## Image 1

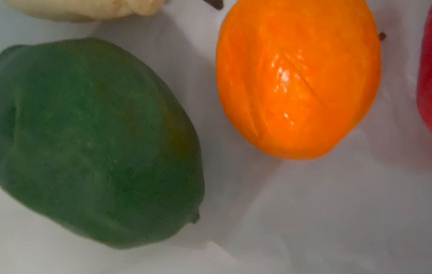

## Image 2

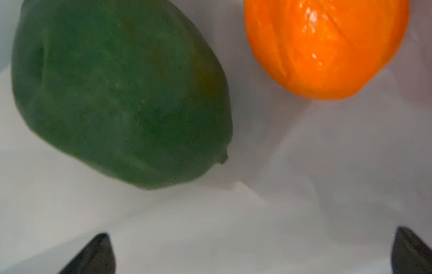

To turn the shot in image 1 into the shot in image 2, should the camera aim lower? yes
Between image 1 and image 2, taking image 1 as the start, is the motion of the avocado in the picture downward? no
